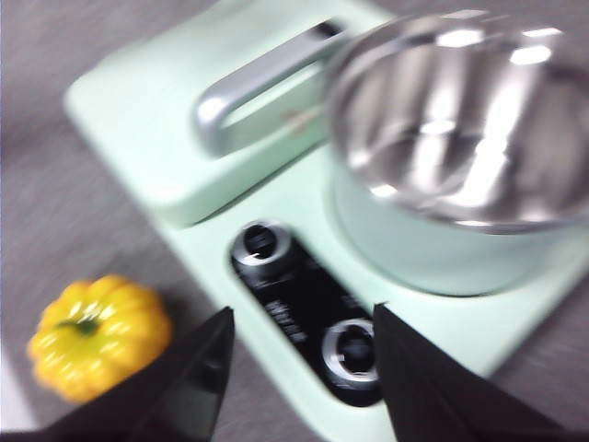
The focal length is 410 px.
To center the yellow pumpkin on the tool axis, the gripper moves 123 millimeters to the left and 85 millimeters down.
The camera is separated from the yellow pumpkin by 262 millimeters.
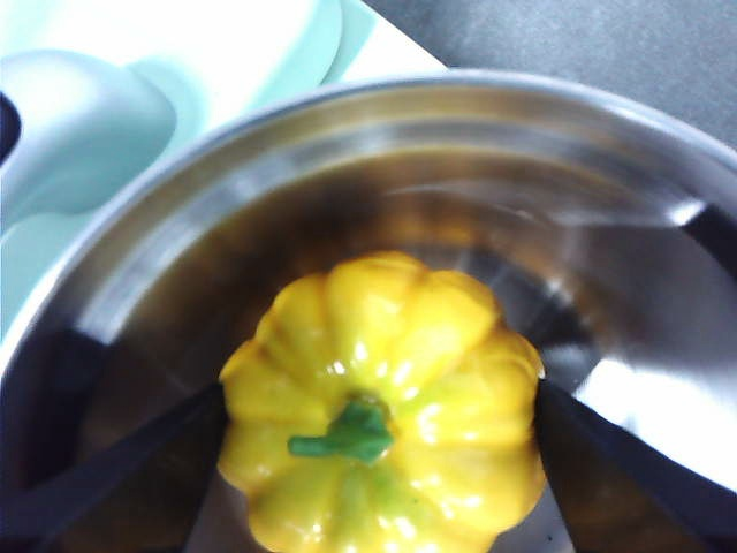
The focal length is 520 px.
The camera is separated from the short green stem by 98 millimeters.
